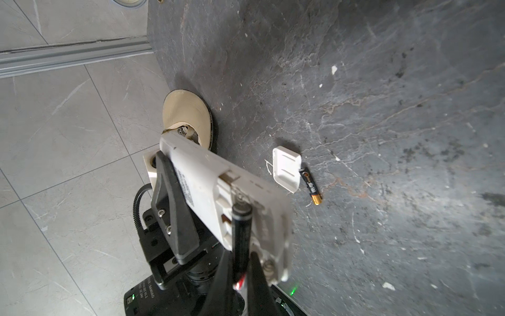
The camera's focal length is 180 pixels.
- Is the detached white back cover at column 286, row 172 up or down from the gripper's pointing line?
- It's down in the gripper's frame.
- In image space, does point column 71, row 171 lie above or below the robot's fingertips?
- In the image, point column 71, row 171 is above the robot's fingertips.
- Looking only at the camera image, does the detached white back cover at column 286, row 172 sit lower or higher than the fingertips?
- In the camera image, the detached white back cover at column 286, row 172 appears higher than the fingertips.
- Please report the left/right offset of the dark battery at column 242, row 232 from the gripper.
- Roughly 1 mm to the right.
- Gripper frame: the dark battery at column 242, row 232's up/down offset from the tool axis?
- Moving 26 mm up aligns it.
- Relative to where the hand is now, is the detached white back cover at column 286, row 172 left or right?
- Right, as far as I can tell.
